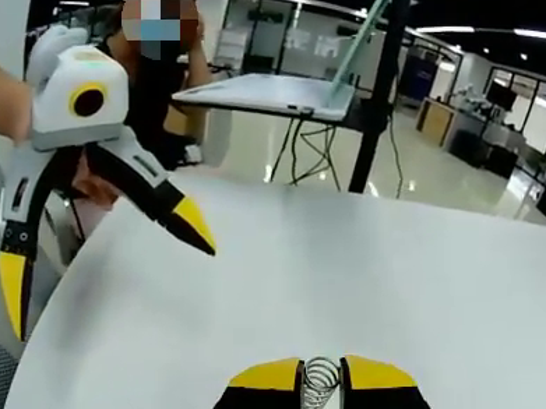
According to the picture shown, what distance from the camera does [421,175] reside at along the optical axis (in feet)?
10.552

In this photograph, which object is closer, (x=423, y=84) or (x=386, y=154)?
(x=386, y=154)

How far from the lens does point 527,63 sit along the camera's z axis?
372.1 cm

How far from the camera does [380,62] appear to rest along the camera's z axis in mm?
497

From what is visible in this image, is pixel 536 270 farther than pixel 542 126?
No

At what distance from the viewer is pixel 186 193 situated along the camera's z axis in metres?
0.443

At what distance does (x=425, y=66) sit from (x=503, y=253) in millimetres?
5910

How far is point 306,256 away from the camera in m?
0.350

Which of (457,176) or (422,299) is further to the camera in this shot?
(457,176)

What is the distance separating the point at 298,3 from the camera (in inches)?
184.48

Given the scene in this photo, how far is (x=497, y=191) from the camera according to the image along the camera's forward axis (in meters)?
3.374

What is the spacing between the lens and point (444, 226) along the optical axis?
47.1 centimetres

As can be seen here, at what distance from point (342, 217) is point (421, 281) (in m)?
0.158

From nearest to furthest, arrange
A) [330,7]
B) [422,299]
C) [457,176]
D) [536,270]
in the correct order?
[422,299]
[536,270]
[457,176]
[330,7]

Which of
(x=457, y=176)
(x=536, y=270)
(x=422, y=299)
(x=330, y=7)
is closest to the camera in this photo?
(x=422, y=299)

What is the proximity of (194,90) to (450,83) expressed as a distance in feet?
20.291

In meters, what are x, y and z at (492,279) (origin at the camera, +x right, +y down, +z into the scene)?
(0.327, 0.109, 0.346)

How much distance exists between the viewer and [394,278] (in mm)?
331

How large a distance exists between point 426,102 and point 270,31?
323.1cm

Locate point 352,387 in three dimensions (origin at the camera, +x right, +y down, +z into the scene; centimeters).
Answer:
(2.4, 5.7, 7.7)

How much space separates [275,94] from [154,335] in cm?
38.2

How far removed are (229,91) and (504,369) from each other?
21.83 inches

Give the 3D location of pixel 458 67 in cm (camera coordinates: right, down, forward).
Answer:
(366.4, -294.5, 475.4)
